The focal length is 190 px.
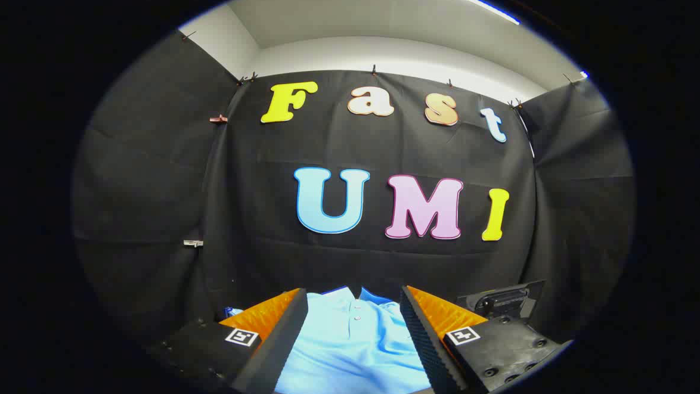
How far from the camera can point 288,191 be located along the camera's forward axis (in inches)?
33.49

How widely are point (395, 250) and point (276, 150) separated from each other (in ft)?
2.548

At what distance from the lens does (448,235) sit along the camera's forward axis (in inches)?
31.71

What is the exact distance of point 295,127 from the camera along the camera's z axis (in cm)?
88.2

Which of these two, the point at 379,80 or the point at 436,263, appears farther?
the point at 379,80

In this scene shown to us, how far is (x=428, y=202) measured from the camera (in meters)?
0.832

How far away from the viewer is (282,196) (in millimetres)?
848

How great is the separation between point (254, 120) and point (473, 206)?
1265 millimetres

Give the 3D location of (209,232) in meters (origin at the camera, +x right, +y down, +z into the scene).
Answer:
(-0.721, 0.197, 0.769)

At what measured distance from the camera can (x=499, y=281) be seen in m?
0.724

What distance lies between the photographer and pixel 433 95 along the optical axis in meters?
0.899

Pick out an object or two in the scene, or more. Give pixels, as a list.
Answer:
- white ceiling [386,22]
- dark tilted panel [504,300]
- black cloth wall [148,195]
- shirt [354,350]

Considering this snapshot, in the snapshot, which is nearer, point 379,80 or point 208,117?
point 208,117

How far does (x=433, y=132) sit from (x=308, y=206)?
0.756 metres

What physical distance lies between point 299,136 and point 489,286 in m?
1.363

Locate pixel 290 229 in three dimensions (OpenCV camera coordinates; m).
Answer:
(-0.274, 0.168, 0.834)

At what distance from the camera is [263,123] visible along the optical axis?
887mm
